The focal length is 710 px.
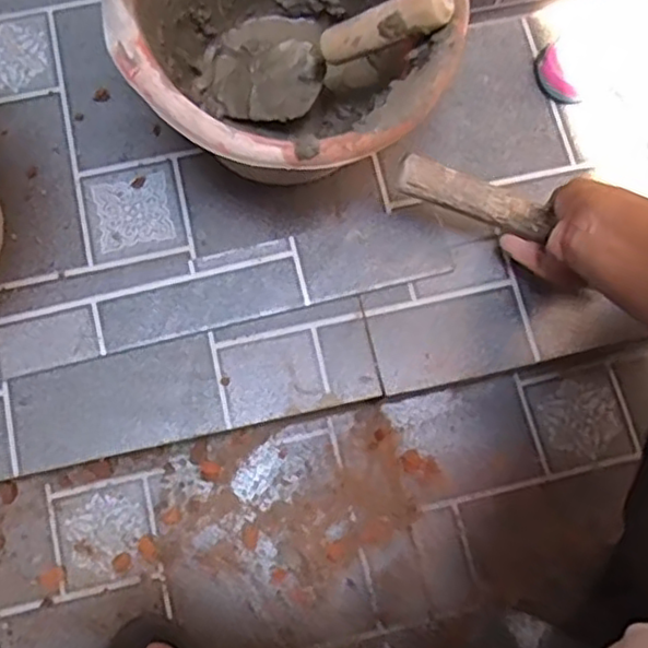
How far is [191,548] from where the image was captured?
0.72 metres

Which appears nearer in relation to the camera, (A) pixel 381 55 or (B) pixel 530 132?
(A) pixel 381 55

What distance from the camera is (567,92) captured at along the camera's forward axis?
0.74 m

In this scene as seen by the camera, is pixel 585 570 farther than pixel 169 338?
Yes

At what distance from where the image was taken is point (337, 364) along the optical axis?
0.68m

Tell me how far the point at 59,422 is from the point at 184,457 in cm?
13.6

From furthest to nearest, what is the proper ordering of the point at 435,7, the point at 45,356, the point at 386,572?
1. the point at 386,572
2. the point at 45,356
3. the point at 435,7

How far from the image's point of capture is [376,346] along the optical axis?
2.265 feet

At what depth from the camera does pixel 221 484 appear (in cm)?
73.3

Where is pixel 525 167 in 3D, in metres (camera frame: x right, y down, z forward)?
(0.208, -0.163, 0.745)

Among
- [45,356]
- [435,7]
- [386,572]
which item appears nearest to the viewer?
[435,7]

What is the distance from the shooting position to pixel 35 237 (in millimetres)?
691

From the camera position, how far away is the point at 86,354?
2.179ft

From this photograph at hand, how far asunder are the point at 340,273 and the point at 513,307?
0.17 metres

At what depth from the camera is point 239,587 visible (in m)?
0.71

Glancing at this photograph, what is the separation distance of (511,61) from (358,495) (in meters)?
0.48

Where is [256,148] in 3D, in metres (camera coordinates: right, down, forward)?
(-0.050, -0.130, 0.516)

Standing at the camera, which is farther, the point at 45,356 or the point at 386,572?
the point at 386,572

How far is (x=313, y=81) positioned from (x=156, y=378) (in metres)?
0.32

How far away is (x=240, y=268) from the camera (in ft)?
2.24

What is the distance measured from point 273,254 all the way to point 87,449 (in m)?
0.25

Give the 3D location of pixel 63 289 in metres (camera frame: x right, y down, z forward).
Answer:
(-0.252, -0.034, 0.675)

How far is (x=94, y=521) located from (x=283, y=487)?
0.638 feet
